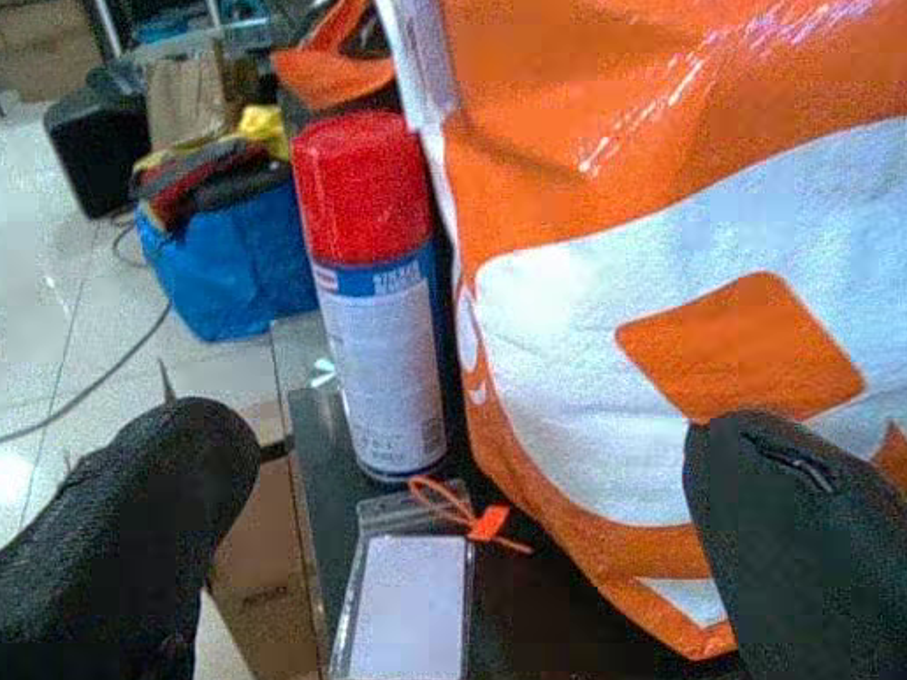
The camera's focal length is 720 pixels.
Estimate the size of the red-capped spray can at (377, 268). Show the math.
True span ~ 18.7 cm
Edge pixels: (348, 114), (417, 473)
Span in the image = sqrt((417 - 348)**2 + (473 - 114)**2) = 366 px
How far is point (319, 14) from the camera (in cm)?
39.5
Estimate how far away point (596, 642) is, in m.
0.319
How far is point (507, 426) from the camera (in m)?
0.282
